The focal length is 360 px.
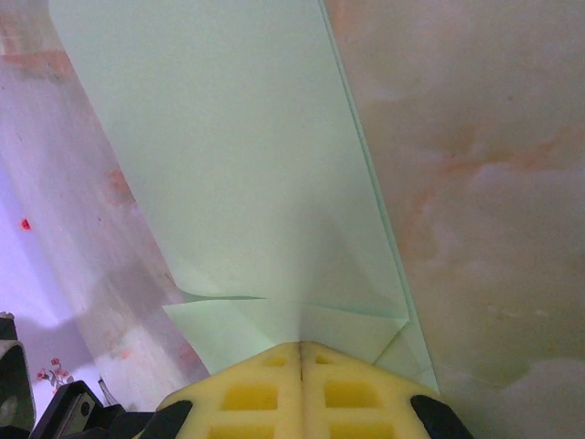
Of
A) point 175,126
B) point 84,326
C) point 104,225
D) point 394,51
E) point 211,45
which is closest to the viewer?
point 394,51

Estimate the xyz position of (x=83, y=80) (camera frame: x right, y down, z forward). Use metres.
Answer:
(-0.086, -0.057, 0.143)

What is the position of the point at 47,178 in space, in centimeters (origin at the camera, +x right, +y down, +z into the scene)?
(-19.8, -3.3, 28.3)

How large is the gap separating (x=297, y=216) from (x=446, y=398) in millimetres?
45

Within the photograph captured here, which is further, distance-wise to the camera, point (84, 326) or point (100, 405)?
point (84, 326)

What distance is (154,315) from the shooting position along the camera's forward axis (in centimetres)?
19.3

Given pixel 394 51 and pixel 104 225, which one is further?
pixel 104 225

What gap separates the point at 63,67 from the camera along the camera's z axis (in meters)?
0.157

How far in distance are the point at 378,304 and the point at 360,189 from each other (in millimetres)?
23

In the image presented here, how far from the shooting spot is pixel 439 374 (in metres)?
0.064

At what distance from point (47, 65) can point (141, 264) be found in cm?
10.9

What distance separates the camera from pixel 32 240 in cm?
62.1

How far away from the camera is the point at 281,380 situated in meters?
0.071

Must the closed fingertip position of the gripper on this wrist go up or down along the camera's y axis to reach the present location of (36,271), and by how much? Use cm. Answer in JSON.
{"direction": "down", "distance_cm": 5.3}

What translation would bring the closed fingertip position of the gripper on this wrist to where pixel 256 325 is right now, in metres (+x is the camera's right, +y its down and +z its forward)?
(-0.014, -0.004, 0.016)

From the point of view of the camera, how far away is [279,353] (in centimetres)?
8.3

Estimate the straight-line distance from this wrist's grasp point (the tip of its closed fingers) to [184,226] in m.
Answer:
0.060

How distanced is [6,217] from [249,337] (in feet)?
2.253

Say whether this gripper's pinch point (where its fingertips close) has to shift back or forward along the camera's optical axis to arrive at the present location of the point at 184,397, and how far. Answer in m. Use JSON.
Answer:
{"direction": "back", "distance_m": 0.027}

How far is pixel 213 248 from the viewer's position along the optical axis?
0.367 ft

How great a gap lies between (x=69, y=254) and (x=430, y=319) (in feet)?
1.244

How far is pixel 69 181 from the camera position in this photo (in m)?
0.231

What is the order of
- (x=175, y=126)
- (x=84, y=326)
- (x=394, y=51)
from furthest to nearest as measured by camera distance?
(x=84, y=326) → (x=175, y=126) → (x=394, y=51)

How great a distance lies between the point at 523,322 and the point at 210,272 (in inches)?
3.66

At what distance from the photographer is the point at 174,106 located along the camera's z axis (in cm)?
9.8

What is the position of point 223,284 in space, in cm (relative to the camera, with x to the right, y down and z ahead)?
(-2.3, 2.1, 11.6)

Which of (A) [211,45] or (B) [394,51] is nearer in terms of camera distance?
(B) [394,51]
